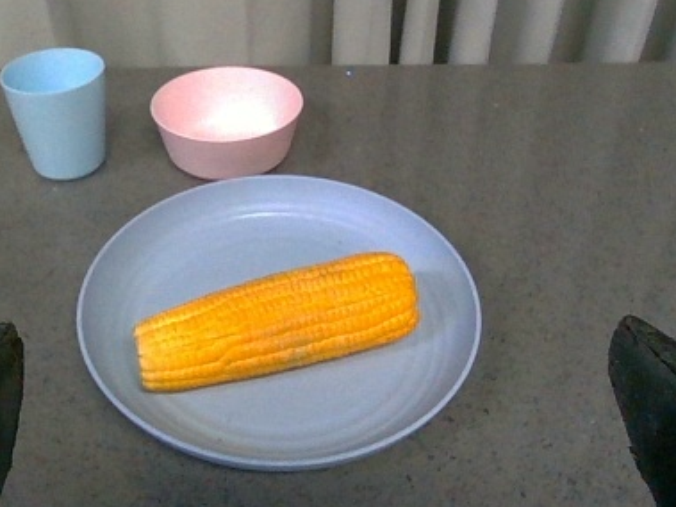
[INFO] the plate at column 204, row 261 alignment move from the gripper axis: left 0.04 meters; down 0.21 meters
